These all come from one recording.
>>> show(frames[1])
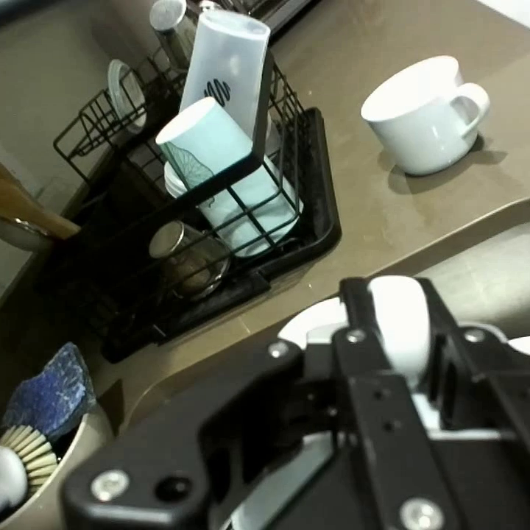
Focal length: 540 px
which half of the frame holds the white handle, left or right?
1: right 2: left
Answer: 1
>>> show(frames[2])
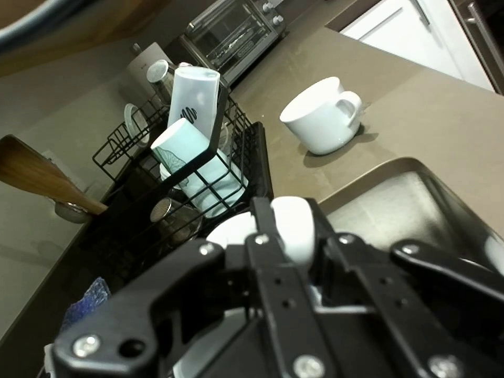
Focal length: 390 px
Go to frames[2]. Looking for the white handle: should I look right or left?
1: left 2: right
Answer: 2
